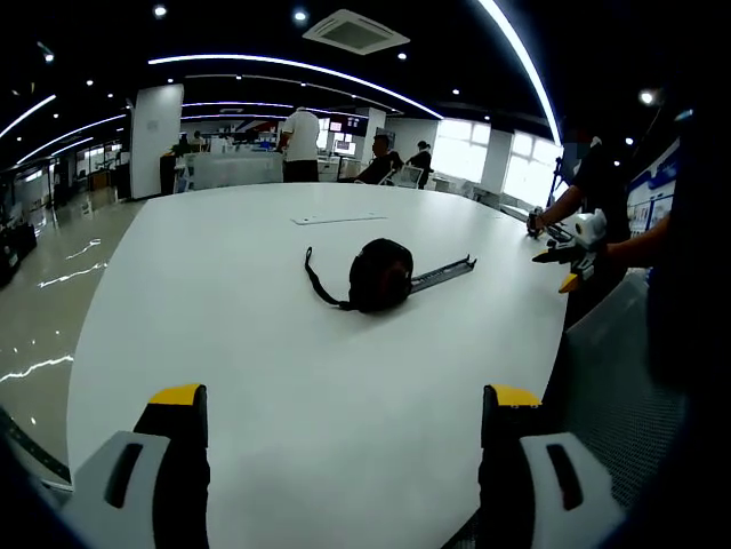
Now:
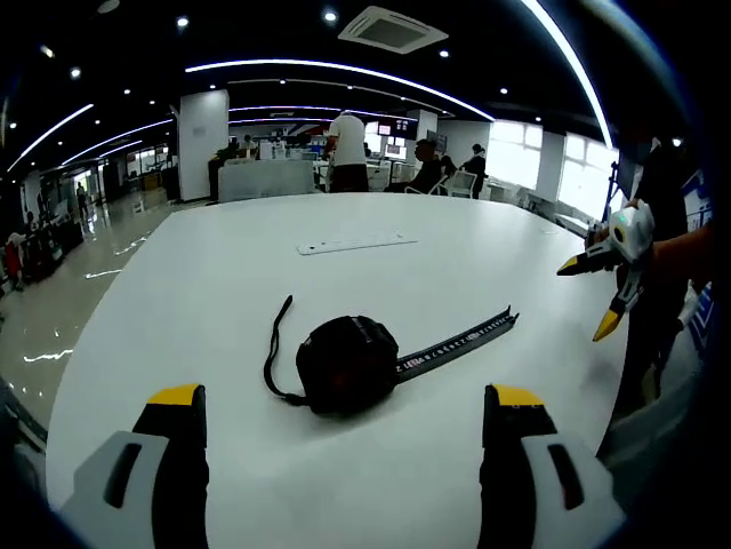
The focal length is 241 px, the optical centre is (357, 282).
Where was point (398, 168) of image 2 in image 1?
[344, 164]
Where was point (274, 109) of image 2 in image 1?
[225, 105]
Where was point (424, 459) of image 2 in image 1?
[442, 334]
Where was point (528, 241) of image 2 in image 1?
[478, 223]
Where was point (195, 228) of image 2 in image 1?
[184, 209]
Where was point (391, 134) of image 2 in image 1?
[341, 130]
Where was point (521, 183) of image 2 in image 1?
[466, 177]
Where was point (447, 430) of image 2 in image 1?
[448, 319]
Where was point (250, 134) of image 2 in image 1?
[200, 130]
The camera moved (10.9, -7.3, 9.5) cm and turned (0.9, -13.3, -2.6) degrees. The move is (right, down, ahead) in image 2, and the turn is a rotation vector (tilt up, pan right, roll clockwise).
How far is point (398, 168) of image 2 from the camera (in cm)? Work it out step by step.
Same point in image 1: (344, 164)
Lens distortion: too large to triangulate
Depth: about 362.0 cm
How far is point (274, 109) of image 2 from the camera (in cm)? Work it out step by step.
Same point in image 1: (225, 105)
Lens distortion: too large to triangulate
Depth: about 502.7 cm
